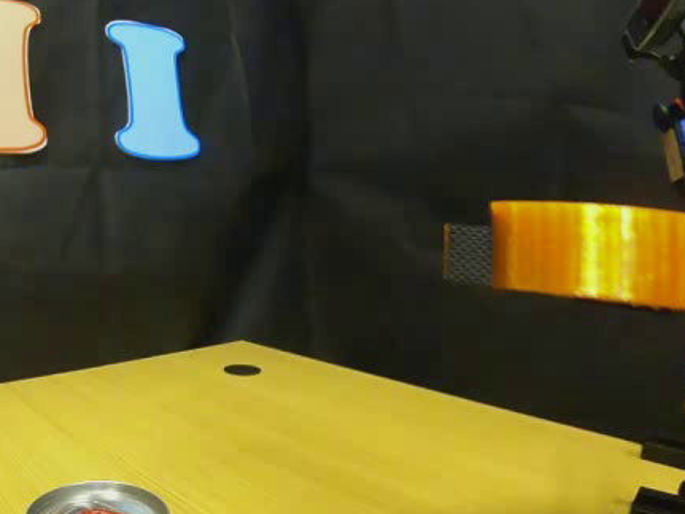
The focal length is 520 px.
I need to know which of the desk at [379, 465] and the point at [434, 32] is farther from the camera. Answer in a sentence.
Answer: The more distant is the point at [434, 32].
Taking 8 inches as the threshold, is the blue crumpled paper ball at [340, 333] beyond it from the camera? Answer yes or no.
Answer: The camera can't see the blue crumpled paper ball from here.
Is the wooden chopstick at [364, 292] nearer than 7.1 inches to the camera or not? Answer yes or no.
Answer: The camera can't see the wooden chopstick from here.
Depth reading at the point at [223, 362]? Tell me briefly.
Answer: 30.3 inches from the camera.
